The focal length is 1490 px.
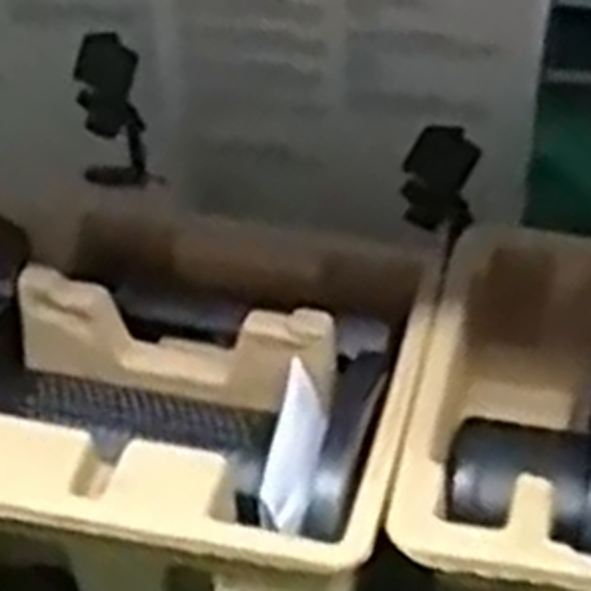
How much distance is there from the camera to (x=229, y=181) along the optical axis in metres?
0.641

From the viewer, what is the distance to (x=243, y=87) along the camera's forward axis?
1.981ft

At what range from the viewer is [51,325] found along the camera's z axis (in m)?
0.514

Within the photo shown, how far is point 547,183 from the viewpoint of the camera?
0.755 meters

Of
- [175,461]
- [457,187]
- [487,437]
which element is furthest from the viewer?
[457,187]

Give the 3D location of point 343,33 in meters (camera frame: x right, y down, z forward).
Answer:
(0.018, -0.099, 0.580)

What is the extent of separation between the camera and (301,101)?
60.1cm

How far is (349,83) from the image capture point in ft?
1.964

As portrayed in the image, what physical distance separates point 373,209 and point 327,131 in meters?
0.041

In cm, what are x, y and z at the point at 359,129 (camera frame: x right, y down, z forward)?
(2.5, -6.6, 61.0)

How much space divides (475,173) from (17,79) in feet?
0.700

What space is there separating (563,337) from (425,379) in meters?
0.065

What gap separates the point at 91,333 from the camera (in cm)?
51.2

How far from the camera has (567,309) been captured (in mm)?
505

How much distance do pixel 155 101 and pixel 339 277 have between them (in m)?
0.175

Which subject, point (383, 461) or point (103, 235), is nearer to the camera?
point (383, 461)

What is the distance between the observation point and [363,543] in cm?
42.6

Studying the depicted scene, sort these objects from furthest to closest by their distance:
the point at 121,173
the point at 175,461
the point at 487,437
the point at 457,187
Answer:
the point at 121,173 → the point at 457,187 → the point at 487,437 → the point at 175,461

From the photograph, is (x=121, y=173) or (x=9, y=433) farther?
(x=121, y=173)

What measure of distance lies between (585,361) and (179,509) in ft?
0.514

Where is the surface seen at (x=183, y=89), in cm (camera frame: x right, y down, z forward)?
(-4.6, -8.4, 62.3)

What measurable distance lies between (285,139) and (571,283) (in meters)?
0.157

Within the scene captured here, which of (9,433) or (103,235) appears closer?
(9,433)
